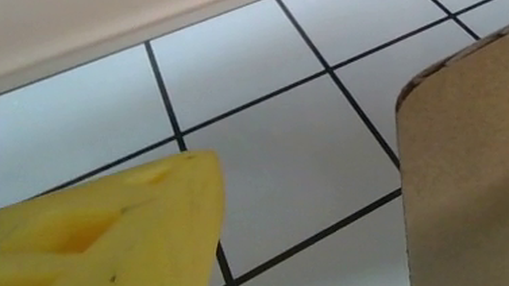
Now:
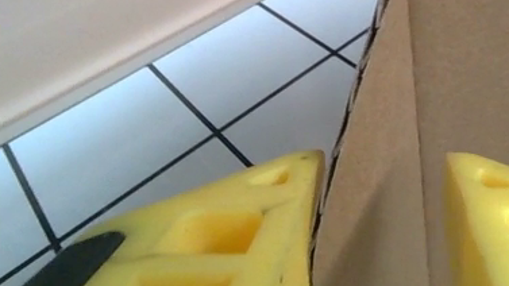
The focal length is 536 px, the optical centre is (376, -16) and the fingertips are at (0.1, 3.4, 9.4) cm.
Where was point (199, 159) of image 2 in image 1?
[300, 94]
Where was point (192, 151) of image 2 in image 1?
[300, 84]
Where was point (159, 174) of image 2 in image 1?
[264, 100]
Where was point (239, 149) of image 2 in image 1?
[348, 89]
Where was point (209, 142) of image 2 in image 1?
[319, 78]
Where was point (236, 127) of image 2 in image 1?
[348, 68]
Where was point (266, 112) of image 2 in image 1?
[378, 60]
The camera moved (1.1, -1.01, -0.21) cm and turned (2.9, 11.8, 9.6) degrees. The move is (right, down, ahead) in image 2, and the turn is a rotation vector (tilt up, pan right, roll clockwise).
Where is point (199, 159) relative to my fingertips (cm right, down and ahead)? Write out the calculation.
Match in image 1: (300, 94)
Lens distortion: too large to triangulate
Depth by eye ≈ 32.1 cm
Right of the camera ≈ -10.7 cm
Down from the camera ≈ 10.6 cm
From the fingertips = (right, down, depth) - fingertips = (-10.7, 10.6, 32.1) - (0.1, 3.4, 9.4) = (-10.8, 7.2, 22.7) cm
Would closing now pinch that exact spot? no
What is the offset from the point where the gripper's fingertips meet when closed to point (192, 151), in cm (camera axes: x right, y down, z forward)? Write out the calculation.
Match in image 1: (300, 84)
Lens distortion: too large to triangulate
Depth by eye ≈ 32.7 cm
Right of the camera = (x - centre x) * depth / focal length = (192 - 376) * 32.7 / 536 = -11.2 cm
Down from the camera = (y - centre y) * depth / focal length = (151 - (-16)) * 32.7 / 536 = 10.2 cm
From the fingertips = (right, down, depth) - fingertips = (-11.2, 10.2, 32.7) - (0.1, 3.4, 9.4) = (-11.3, 6.8, 23.3) cm
Would closing now pinch that exact spot? no
